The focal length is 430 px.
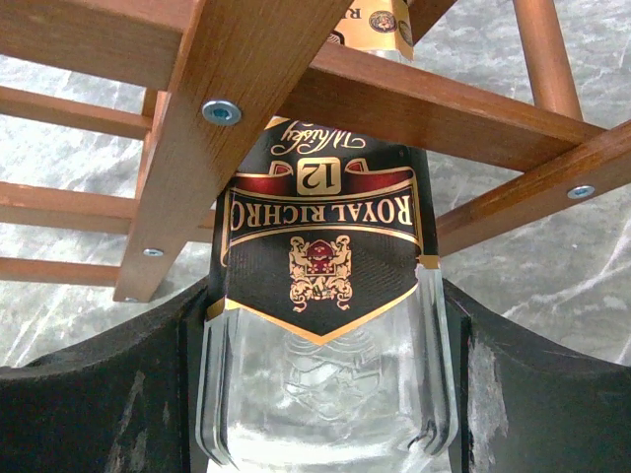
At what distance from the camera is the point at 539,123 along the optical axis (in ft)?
0.34

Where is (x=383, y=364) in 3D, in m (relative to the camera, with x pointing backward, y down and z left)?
(-0.101, 0.030, -0.016)

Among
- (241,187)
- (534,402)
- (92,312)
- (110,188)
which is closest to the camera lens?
(534,402)

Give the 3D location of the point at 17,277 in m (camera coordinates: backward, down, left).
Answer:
(-0.244, 0.022, 0.161)

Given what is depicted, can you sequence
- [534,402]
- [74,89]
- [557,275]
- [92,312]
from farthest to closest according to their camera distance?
1. [74,89]
2. [92,312]
3. [557,275]
4. [534,402]

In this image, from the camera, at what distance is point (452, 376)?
10.3cm

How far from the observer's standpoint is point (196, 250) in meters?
0.27

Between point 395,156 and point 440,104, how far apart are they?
2.9 cm

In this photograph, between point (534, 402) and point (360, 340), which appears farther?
point (360, 340)

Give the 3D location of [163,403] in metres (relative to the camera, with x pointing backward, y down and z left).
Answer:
(-0.098, 0.037, 0.034)

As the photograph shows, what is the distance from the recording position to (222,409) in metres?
0.10

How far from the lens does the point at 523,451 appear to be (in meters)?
0.07

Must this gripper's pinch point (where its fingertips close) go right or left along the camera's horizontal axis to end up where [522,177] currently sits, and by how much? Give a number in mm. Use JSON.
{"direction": "right", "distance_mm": 55}

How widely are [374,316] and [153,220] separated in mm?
80

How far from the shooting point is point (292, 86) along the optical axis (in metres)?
0.08

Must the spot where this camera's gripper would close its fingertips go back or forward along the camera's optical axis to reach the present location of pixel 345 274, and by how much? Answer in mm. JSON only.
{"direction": "back", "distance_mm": 40}

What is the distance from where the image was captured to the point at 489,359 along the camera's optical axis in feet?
0.29

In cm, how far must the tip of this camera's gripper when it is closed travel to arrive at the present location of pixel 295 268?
4.2

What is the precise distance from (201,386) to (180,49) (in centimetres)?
7.6

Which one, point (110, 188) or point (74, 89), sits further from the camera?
point (74, 89)

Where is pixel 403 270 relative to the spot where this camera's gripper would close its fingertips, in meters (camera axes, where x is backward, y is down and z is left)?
(0.041, -0.009, -0.016)

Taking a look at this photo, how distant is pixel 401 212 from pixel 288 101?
43 millimetres

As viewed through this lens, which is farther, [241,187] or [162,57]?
[241,187]

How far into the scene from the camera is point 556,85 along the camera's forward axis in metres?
0.12

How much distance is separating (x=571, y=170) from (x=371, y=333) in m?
0.07

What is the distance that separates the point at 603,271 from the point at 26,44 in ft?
0.71

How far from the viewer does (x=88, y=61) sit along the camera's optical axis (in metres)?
0.09
